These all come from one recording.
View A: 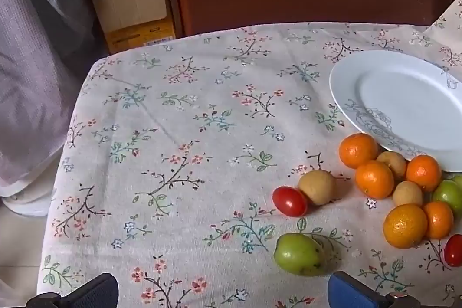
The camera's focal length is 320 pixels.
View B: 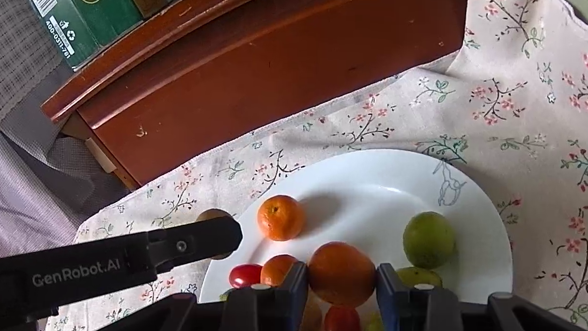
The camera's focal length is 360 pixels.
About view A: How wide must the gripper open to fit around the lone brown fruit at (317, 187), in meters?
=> 0.030 m
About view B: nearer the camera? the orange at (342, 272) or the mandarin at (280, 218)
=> The orange
